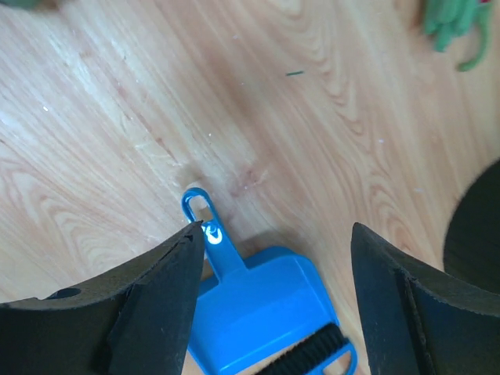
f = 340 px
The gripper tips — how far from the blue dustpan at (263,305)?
Roughly 0.167 meters.

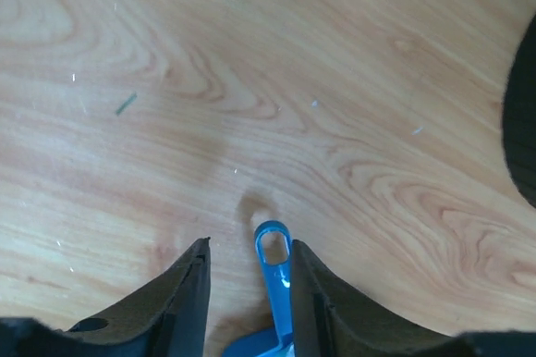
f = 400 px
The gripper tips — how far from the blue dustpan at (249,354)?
Roughly 0.112 meters.

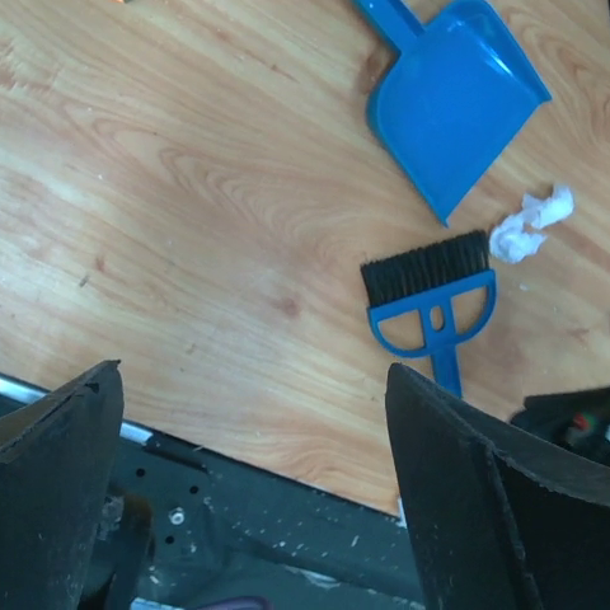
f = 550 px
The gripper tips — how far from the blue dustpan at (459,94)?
Roughly 0.328 meters.

